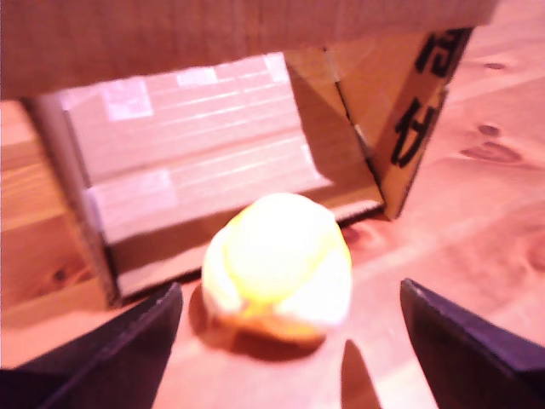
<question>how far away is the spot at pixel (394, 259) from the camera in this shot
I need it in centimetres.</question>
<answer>About 19.1 cm.</answer>
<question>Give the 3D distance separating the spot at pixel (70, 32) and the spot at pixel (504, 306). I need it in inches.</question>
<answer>About 7.6 in.</answer>
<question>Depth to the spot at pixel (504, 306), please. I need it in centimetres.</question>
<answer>About 17.6 cm.</answer>
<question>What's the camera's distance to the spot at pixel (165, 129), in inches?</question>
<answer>About 7.2 in.</answer>
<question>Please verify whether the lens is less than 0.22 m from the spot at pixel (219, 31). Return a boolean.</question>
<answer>True</answer>
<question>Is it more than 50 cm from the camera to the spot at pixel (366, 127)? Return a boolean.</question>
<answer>False</answer>
